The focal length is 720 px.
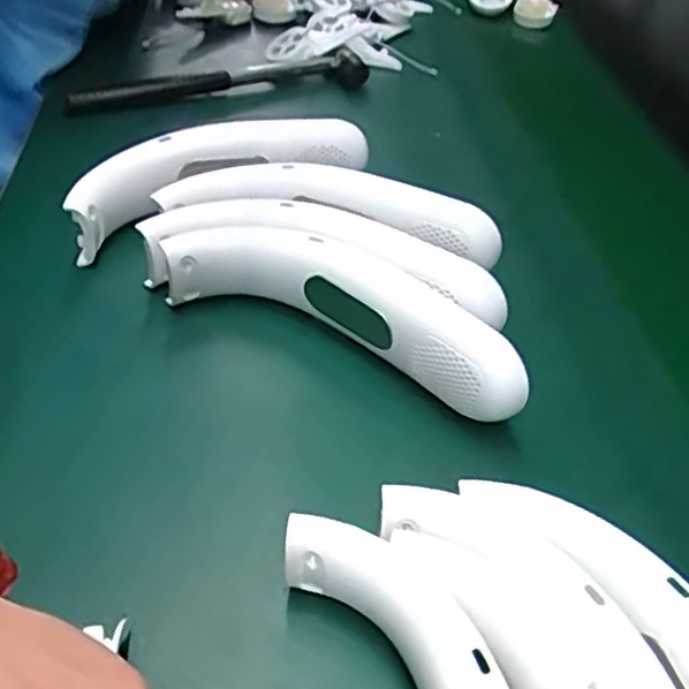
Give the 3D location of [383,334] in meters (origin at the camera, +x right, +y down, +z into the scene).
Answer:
(0.020, -0.005, 0.370)

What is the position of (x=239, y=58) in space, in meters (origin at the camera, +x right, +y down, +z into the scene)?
(-0.095, -0.259, 0.655)

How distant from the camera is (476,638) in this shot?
232 millimetres

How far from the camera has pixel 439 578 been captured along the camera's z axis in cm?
25.1

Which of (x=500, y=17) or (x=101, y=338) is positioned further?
(x=500, y=17)

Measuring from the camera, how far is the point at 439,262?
375 mm

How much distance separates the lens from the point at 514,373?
0.33m

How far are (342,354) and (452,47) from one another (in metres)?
0.46

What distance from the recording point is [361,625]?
27.8 centimetres

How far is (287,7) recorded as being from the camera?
72.8 centimetres

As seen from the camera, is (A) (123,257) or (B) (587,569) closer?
(B) (587,569)

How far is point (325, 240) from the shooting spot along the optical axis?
0.38m

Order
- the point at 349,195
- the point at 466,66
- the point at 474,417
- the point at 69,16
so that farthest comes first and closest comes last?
the point at 466,66 → the point at 69,16 → the point at 349,195 → the point at 474,417

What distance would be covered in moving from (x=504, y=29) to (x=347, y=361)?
24.26 inches

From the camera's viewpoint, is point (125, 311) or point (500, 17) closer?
point (125, 311)

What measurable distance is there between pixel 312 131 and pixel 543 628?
342 mm

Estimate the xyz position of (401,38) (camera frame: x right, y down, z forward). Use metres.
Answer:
(0.057, -0.307, 0.727)

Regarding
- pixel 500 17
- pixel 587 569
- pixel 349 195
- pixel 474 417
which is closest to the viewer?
pixel 587 569

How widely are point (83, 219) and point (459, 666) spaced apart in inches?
12.33

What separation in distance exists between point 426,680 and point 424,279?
0.631 feet

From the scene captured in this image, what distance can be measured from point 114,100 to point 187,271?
25.2cm

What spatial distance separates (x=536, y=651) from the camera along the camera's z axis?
23.0 centimetres

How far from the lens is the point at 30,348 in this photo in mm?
383
